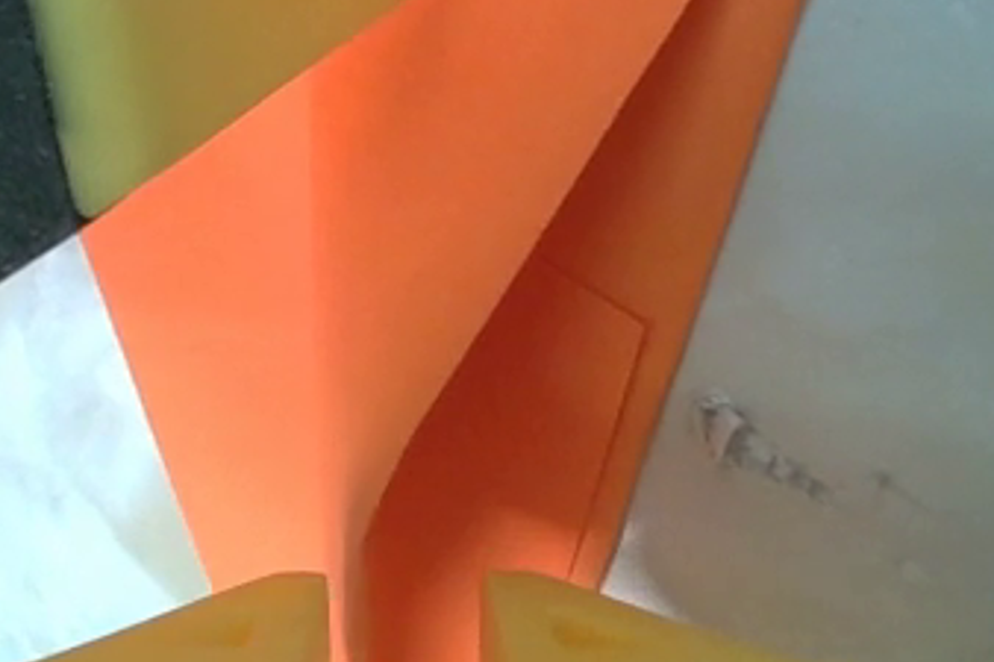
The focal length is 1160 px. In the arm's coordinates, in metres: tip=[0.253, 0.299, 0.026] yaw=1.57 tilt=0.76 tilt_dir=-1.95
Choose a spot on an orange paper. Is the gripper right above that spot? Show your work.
Orange paper: at (404, 301)
Where the gripper would land: (522, 551)
Offset right in the picture ≈ -0.013 m
Offset up in the picture ≈ 0.021 m
Picture right, in the arm's axes = (cos(yaw), sin(yaw)) = (cos(1.57), sin(1.57)) = (0.001, 1.000)
Picture up, in the arm's axes = (-sin(yaw), cos(yaw)) = (-1.000, 0.001)
Move = offset right * picture right + offset up * picture up = -0.013 * (0.001, 1.000) + 0.021 * (-1.000, 0.001) = (-0.021, -0.013) m
Goal = tip + move = (0.253, 0.299) + (-0.021, -0.013) = (0.232, 0.286) m
Length of the move = sqrt((-0.021)^2 + (-0.013)^2) = 0.025 m
Lined up (within 0.02 m)? 0.025 >= 0.02, so no
